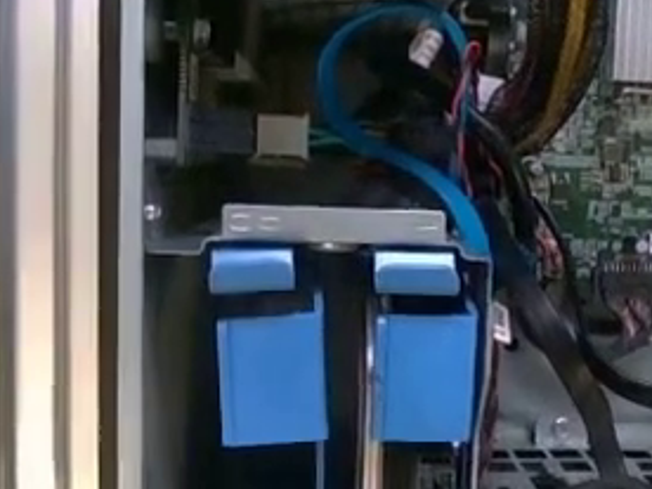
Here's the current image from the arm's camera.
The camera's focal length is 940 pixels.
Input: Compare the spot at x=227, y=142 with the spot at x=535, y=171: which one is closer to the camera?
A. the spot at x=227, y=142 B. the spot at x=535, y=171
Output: A. the spot at x=227, y=142
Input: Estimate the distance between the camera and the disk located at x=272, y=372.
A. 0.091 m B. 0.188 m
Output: B. 0.188 m
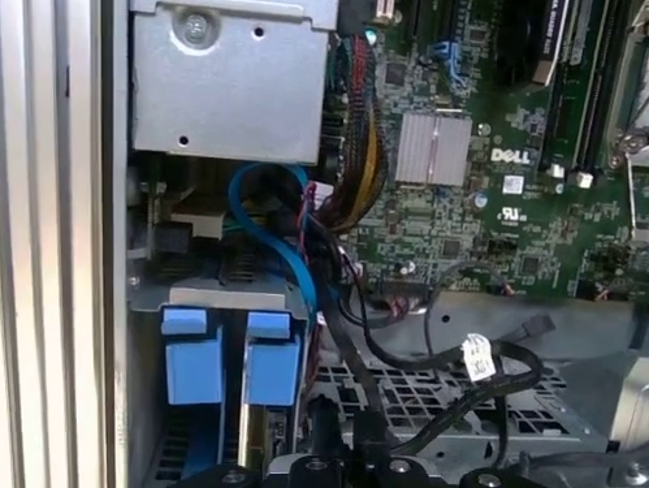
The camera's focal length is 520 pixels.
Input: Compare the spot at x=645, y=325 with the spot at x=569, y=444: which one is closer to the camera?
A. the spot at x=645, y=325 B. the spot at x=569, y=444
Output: B. the spot at x=569, y=444
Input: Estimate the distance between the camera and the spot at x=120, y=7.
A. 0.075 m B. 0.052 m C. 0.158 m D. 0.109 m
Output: C. 0.158 m
